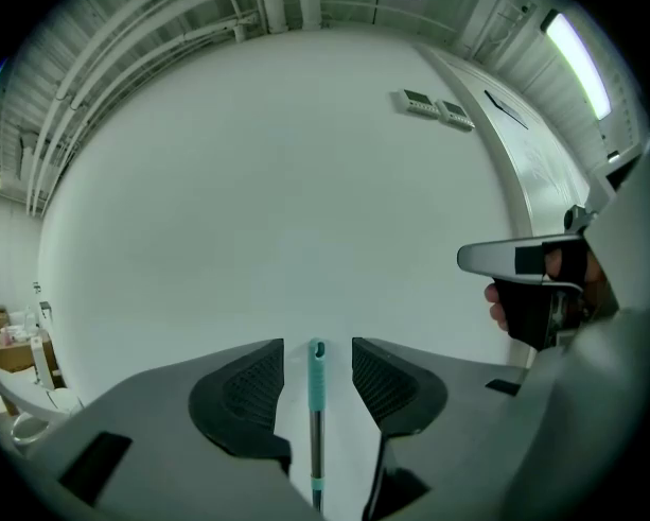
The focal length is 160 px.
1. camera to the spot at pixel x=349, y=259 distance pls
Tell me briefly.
23.2 centimetres or so.
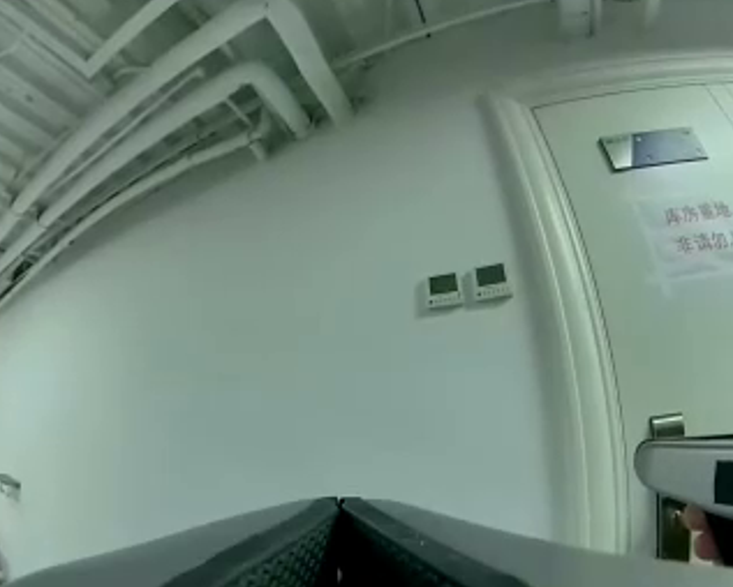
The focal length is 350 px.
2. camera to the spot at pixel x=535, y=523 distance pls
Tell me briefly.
58.7 centimetres or so.
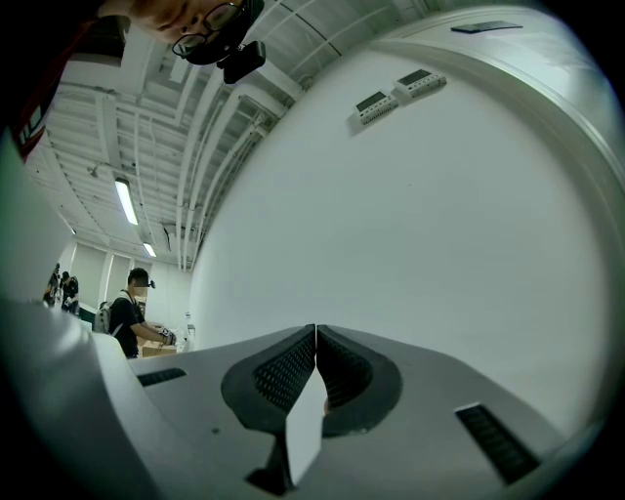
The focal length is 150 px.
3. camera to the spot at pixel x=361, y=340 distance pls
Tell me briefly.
7.7 centimetres or so.
